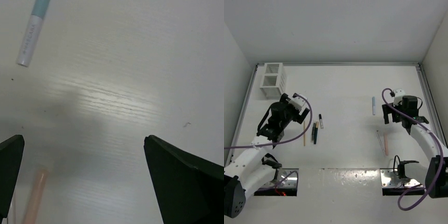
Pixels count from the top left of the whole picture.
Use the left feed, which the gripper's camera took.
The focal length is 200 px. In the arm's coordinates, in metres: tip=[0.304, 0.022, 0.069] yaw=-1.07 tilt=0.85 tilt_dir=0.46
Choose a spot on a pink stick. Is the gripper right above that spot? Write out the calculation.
Pink stick: pixel (34, 200)
Spot straight below the gripper: (80, 126)
Offset right in the picture ≈ -0.054 m
Offset up in the picture ≈ -0.087 m
Picture right, in the arm's axes = (cos(yaw), sin(yaw)) = (cos(-1.07), sin(-1.07)) = (0.480, -0.877)
Picture up, in the arm's axes = (-sin(yaw), cos(yaw)) = (0.877, 0.480)
Move = offset right × picture right + offset up × picture up = -0.054 × (0.480, -0.877) + (-0.087) × (0.877, 0.480) = (-0.102, 0.006) m
Target = tip + move = (0.304, 0.022) + (-0.102, 0.006) = (0.202, 0.028) m
Length of the move = √((-0.102)² + 0.006²) = 0.102 m
Lined up (within 0.02 m)? 0.102 ≥ 0.02, so no
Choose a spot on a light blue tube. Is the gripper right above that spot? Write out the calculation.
Light blue tube: pixel (35, 26)
Spot straight below the gripper: (80, 126)
Offset right in the picture ≈ -0.050 m
Offset up in the picture ≈ 0.114 m
Picture right, in the arm's axes = (cos(yaw), sin(yaw)) = (cos(-1.07), sin(-1.07)) = (0.480, -0.877)
Picture up, in the arm's axes = (-sin(yaw), cos(yaw)) = (0.877, 0.480)
Move = offset right × picture right + offset up × picture up = -0.050 × (0.480, -0.877) + 0.114 × (0.877, 0.480) = (0.076, 0.099) m
Target = tip + move = (0.304, 0.022) + (0.076, 0.099) = (0.380, 0.121) m
Length of the move = √(0.076² + 0.099²) = 0.125 m
Lined up (within 0.02 m)? 0.125 ≥ 0.02, so no
